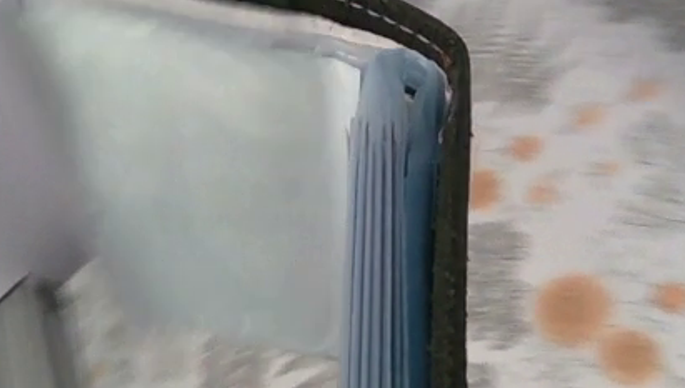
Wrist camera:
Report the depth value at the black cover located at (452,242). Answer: 7.7 cm
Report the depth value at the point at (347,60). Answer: 10.1 cm
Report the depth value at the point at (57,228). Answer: 68.3 cm
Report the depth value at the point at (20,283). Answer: 69.8 cm
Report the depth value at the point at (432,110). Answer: 8.9 cm
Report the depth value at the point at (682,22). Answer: 43.1 cm
